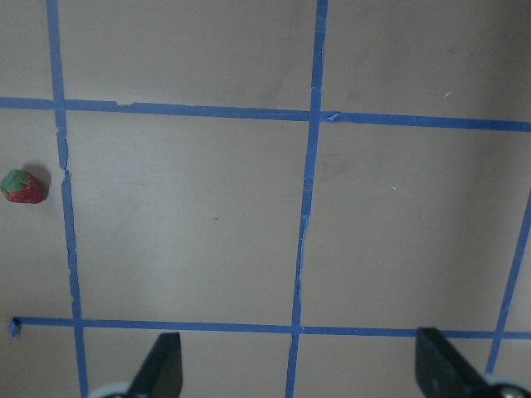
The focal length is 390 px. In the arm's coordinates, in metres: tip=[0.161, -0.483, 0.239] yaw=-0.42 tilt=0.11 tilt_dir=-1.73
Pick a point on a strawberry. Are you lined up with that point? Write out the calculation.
Strawberry: at (19, 186)
Spot straight below the gripper: (274, 208)
Gap right in the picture: about -0.237 m
Gap up in the picture: about 0.033 m
Picture right, in the arm's axes = (cos(yaw), sin(yaw)) = (cos(-0.42), sin(-0.42)) = (0.913, -0.408)
Picture up, in the arm's axes = (-sin(yaw), cos(yaw)) = (0.408, 0.913)
Move = gap right * picture right + gap up * picture up = -0.237 * (0.913, -0.408) + 0.033 * (0.408, 0.913) = (-0.203, 0.127) m
Target = tip + move = (0.161, -0.483) + (-0.203, 0.127) = (-0.042, -0.356) m
Length of the move = sqrt((-0.203)^2 + 0.127^2) = 0.239 m
Lined up (within 0.02 m)? 0.239 >= 0.02, so no
